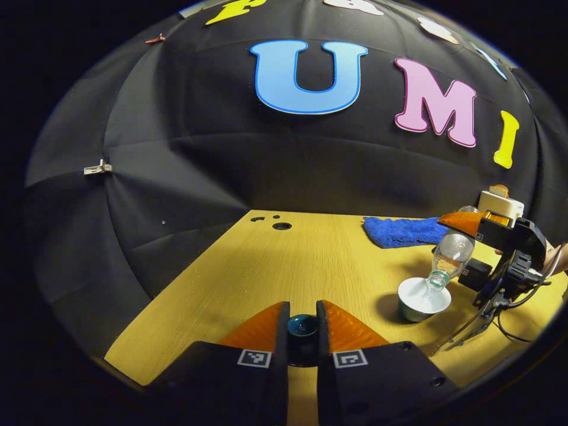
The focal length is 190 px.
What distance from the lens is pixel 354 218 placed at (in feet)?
1.956

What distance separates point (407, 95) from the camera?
0.348 m

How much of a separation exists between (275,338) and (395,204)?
2.008 feet

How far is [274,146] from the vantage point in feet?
1.660

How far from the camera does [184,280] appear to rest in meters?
0.290

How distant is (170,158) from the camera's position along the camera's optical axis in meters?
0.512

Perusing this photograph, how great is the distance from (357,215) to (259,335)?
1.902 feet

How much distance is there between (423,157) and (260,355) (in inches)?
25.45

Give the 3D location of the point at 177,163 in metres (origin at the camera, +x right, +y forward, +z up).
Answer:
(-0.356, 0.529, 0.186)

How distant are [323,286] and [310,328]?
0.215 m

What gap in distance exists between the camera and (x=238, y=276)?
0.318 meters

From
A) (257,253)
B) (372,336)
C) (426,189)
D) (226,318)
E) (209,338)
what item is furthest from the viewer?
(426,189)

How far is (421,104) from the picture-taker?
35.0cm

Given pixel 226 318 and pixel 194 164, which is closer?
pixel 226 318

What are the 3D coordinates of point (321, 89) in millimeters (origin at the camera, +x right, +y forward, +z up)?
(92, 394, 381)

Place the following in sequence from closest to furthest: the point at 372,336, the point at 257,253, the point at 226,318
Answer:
the point at 372,336 < the point at 226,318 < the point at 257,253

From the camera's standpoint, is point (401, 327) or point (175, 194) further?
point (175, 194)

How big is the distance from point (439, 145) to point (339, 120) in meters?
0.346

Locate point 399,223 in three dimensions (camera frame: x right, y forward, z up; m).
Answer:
(0.343, 0.481, -0.037)

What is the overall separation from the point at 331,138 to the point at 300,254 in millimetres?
361

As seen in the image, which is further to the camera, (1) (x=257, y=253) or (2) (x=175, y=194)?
(2) (x=175, y=194)

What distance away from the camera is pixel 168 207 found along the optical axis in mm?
543

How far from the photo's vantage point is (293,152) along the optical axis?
1.673 ft
